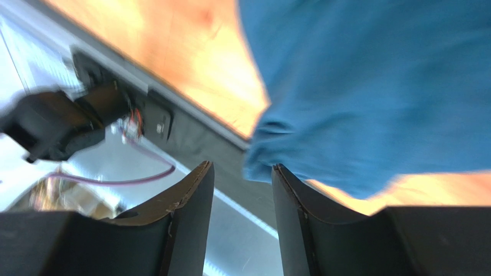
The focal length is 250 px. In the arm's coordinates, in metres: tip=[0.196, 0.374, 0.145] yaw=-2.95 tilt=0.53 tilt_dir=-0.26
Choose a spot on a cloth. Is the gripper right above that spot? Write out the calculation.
Cloth: pixel (374, 66)
Where the gripper would land: (292, 98)
Offset right in the image ≈ 0.055 m
Offset up in the image ≈ 0.031 m
Image right, in the arm's axes = (cos(yaw), sin(yaw)) = (cos(-2.95), sin(-2.95)) = (-0.982, -0.190)
Image up, in the arm's axes = (-sin(yaw), cos(yaw)) = (0.190, -0.982)
Move = offset right * image right + offset up * image up = 0.055 * (-0.982, -0.190) + 0.031 * (0.190, -0.982) = (-0.048, -0.041) m
New position = tip + move = (0.196, 0.374) + (-0.048, -0.041) = (0.148, 0.333) m
Distance to move = sqrt((-0.048)^2 + (-0.041)^2) = 0.063 m
Lined up (within 0.02 m)? 0.063 >= 0.02, so no
